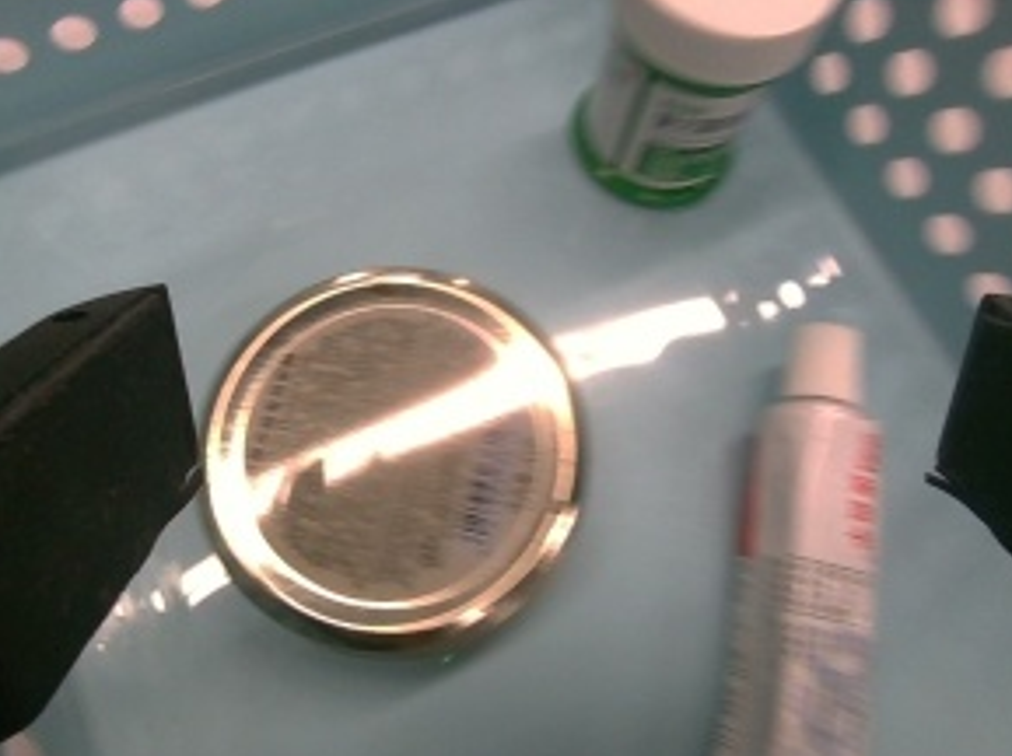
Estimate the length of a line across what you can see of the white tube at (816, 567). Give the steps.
Physical size ≈ 2.3 cm
Opposite edges: (741, 561), (874, 572)
Size in the image = √((874 − 741)² + (572 − 561)²) = 133 px
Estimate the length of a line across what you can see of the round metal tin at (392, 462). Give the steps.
Physical size ≈ 6.6 cm
Opposite edges: (392, 271), (392, 638)
Size in the image = 638 − 271 = 367 px
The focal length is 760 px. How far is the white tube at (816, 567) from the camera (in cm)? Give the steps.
Depth = focal length × physical size ÷ size in the image = 760 × 2.3 ÷ 133 = 13.1 cm
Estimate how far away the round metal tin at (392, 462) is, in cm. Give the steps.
Depth = focal length × physical size ÷ size in the image = 760 × 6.6 ÷ 367 = 13.7 cm
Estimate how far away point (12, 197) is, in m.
0.175
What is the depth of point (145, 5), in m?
0.166
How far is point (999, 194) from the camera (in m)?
0.143
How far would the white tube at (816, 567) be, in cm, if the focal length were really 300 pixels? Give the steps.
Depth = focal length × physical size ÷ size in the image = 300 × 2.3 ÷ 133 = 5.2 cm
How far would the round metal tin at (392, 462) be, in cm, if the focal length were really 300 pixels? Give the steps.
Depth = focal length × physical size ÷ size in the image = 300 × 6.6 ÷ 367 = 5.4 cm
